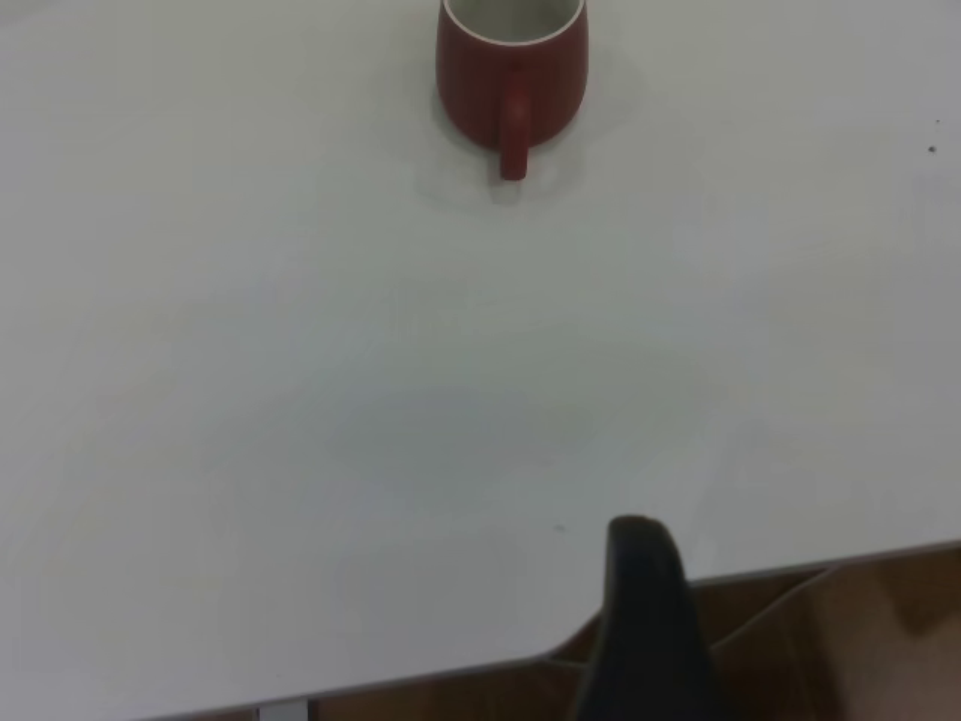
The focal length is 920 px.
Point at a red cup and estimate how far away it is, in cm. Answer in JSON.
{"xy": [512, 56], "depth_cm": 49.9}
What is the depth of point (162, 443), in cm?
48.9
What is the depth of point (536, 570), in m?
0.462
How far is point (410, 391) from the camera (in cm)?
50.2
